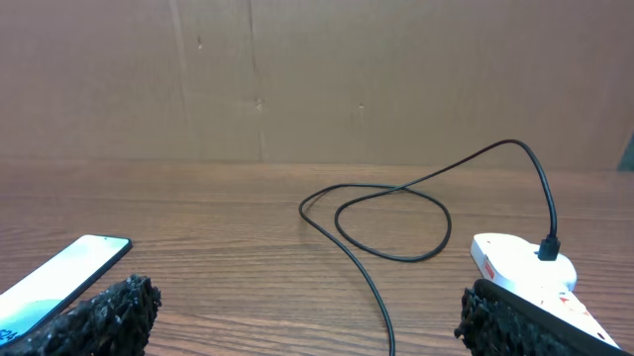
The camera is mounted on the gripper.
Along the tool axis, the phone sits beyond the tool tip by 168 mm.
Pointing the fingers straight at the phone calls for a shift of 283 mm to the left and 177 mm down.
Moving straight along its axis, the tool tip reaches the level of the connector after 157 mm.
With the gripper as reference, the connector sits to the right.
